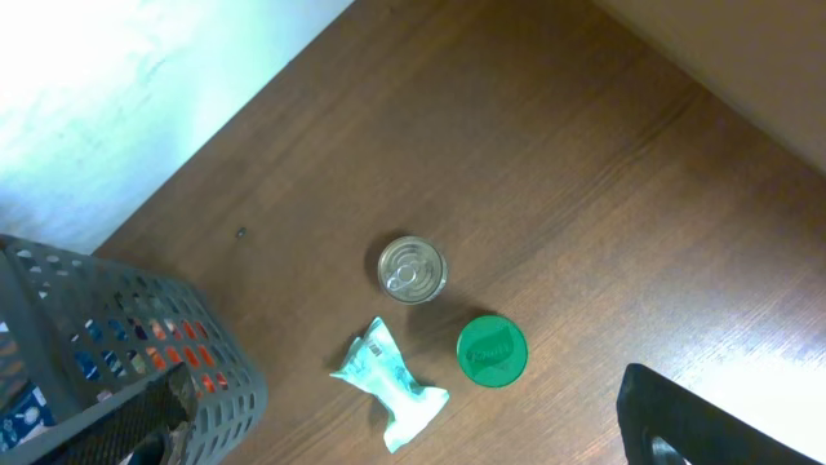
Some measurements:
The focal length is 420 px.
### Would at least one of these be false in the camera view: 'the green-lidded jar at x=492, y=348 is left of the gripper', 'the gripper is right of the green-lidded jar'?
yes

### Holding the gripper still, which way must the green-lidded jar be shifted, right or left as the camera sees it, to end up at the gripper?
left

